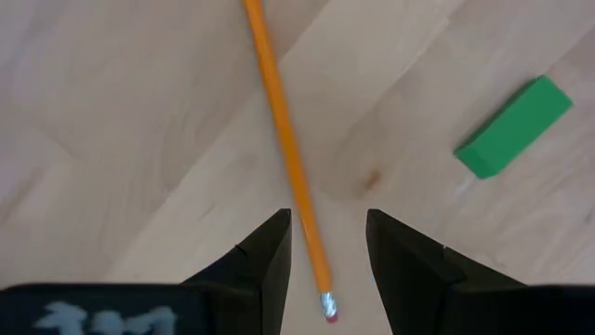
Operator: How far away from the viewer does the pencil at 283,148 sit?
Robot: 5.9in
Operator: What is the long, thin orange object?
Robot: A pencil
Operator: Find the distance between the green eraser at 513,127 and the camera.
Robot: 5.4in
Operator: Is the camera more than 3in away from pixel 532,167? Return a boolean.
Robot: true
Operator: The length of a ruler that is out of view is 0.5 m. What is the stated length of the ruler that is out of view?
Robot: The stated length of the ruler is 0.5 m.
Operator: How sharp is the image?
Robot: The image is somewhat soft and lacks fine detail.
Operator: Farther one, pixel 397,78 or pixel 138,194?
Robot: pixel 138,194
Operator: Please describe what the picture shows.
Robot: The picture shows an orange pencil and a green rectangular block on a light wood-like surface, with the black fingers of a gripper visible at the lower edge.
